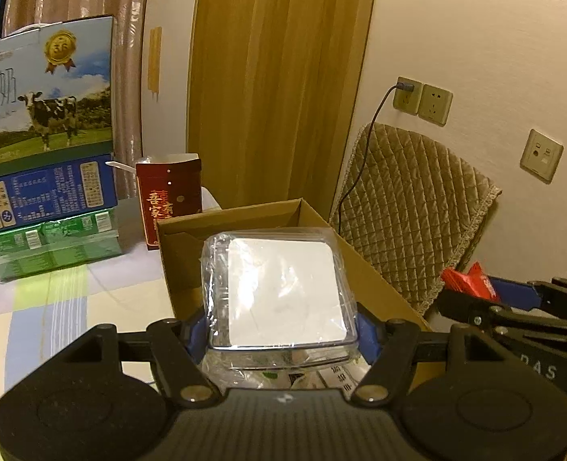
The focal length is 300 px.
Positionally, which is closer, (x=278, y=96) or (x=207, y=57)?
(x=207, y=57)

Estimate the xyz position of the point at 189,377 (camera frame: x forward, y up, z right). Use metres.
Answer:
(0.065, -0.036, -0.023)

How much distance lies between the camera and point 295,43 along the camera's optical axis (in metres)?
0.631

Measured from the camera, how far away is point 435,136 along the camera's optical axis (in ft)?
2.115

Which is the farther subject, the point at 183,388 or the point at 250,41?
the point at 250,41

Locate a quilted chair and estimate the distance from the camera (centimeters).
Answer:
(415, 228), 67.4 centimeters

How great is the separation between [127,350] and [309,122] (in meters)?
0.790

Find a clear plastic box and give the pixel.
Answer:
(280, 294)

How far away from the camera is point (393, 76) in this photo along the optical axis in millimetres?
695

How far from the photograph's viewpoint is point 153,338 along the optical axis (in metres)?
0.083

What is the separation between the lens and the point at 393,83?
0.701m

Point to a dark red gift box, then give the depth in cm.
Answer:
(169, 200), 44.0 cm

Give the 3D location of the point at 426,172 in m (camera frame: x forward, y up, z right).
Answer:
(0.638, 0.137, 0.333)

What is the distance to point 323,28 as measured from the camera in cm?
64.2

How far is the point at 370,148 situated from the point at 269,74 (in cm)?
32.7

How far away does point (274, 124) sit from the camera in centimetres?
73.4

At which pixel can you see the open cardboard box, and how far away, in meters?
(375,272), 0.313 meters

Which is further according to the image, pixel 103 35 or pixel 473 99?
pixel 473 99

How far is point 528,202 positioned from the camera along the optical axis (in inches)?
18.89

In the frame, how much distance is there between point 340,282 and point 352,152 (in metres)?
0.744

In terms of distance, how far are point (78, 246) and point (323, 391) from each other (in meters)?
0.489

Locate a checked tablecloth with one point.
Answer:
(69, 296)
